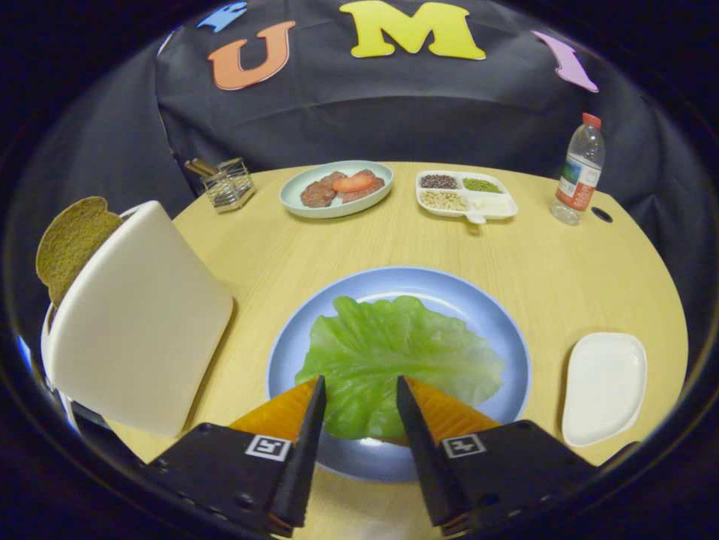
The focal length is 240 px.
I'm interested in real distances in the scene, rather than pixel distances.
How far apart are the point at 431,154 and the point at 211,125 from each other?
74.1cm

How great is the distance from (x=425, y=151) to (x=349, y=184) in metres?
0.34

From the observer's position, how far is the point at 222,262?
329 mm

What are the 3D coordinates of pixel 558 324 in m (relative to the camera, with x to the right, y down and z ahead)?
(0.200, 0.062, 0.175)

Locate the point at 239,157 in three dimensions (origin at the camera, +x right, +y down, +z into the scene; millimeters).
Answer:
(-416, -446, 666)

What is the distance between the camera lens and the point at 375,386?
0.14 metres

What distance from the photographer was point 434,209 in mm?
317

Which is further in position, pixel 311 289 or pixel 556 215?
pixel 556 215

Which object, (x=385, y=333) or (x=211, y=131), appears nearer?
(x=385, y=333)

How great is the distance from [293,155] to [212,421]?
762 mm

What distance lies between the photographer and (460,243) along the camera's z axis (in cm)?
28.2

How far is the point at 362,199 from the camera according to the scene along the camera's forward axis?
33.6 centimetres

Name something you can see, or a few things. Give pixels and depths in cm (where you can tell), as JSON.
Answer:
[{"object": "green lettuce leaf", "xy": [391, 352], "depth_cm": 16.4}, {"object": "wire holder", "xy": [228, 184]}, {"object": "white tray", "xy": [604, 386]}, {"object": "white toaster", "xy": [136, 330]}, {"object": "water bottle", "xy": [578, 172]}, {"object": "tomato slice", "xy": [337, 187], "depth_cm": 40.3}]

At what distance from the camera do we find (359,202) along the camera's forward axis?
13.31 inches

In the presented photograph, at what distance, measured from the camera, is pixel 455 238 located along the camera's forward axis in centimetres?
29.1

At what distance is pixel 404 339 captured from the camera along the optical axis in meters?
0.17

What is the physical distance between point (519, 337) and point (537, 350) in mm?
48

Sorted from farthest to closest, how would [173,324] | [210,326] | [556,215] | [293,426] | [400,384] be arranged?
1. [556,215]
2. [210,326]
3. [173,324]
4. [400,384]
5. [293,426]
